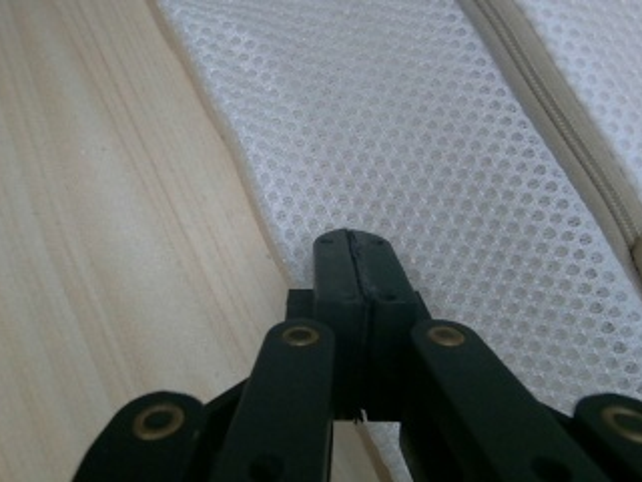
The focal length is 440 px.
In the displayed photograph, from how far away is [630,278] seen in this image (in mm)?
112

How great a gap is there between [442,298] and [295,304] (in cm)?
4.9

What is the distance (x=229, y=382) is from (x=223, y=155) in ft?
0.200

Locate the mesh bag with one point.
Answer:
(446,151)

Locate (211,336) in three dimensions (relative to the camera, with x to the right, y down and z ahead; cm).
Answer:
(-2.9, 2.5, 11.4)

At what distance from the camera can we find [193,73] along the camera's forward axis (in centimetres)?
12.4

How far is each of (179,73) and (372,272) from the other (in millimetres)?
87

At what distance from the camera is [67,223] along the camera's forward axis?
0.119m

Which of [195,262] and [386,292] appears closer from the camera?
[386,292]

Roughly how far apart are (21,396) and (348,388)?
0.309ft

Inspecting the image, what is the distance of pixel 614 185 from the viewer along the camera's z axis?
0.115 m

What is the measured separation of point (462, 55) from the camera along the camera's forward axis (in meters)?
0.122

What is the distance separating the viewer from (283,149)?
0.120 m

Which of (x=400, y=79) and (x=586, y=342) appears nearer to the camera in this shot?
(x=586, y=342)

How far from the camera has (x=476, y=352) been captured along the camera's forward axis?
6.2 centimetres

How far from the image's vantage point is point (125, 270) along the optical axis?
0.117 m

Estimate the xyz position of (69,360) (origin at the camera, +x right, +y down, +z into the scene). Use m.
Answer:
(-0.067, 0.032, 0.113)
